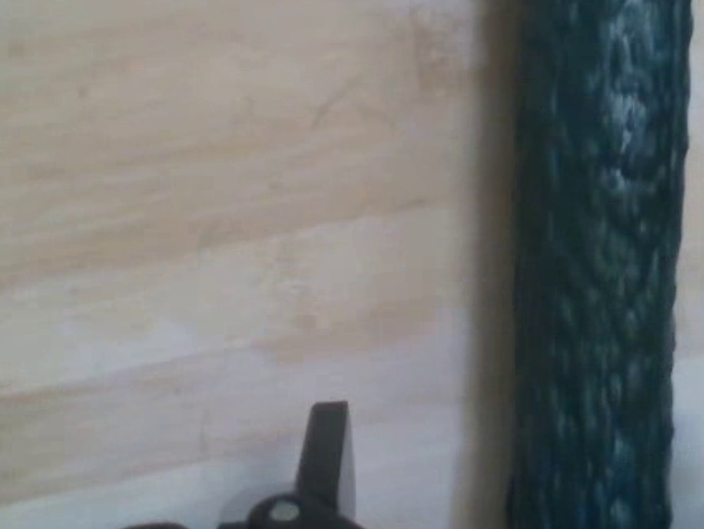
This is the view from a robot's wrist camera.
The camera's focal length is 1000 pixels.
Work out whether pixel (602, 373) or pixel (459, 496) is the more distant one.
pixel (459, 496)

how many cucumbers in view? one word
one

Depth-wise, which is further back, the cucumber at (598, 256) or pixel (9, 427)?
pixel (9, 427)

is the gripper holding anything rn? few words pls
no, it's empty

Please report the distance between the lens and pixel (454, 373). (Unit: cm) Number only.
22.5

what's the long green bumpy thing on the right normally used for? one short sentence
It's a vegetable for eating, often sliced into salads.

